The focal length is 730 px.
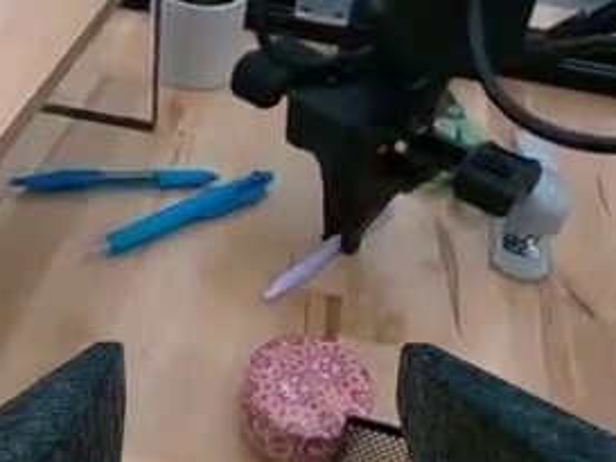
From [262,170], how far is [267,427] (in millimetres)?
225

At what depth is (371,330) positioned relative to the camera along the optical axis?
435 mm

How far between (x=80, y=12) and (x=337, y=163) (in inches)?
6.36

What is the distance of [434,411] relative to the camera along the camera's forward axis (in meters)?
0.097

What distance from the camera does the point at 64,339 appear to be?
1.273 feet

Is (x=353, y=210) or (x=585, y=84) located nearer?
(x=353, y=210)

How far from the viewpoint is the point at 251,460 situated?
0.354m

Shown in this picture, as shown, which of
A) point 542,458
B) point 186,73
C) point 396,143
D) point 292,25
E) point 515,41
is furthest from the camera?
point 292,25

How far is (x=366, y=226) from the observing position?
1.551 ft

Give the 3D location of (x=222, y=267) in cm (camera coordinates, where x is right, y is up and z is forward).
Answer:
(-5.5, -2.3, 45.2)

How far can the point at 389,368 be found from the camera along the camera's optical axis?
0.417m

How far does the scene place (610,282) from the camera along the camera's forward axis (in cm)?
50.6

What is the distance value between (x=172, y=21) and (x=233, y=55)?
61 mm

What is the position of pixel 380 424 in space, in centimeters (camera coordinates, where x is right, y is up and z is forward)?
(3.0, -8.4, 31.9)

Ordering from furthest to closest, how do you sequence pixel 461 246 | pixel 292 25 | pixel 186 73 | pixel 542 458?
pixel 292 25, pixel 186 73, pixel 461 246, pixel 542 458

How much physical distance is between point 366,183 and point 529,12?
0.454 feet

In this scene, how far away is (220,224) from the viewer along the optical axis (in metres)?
0.484

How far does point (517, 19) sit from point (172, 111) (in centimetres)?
31.7

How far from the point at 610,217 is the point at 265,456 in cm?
33.4

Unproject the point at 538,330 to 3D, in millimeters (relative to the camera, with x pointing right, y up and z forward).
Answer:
(135, -60, 461)

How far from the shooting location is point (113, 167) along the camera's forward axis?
50.9 cm

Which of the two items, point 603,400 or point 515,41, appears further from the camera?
point 603,400

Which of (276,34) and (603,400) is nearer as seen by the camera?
(603,400)
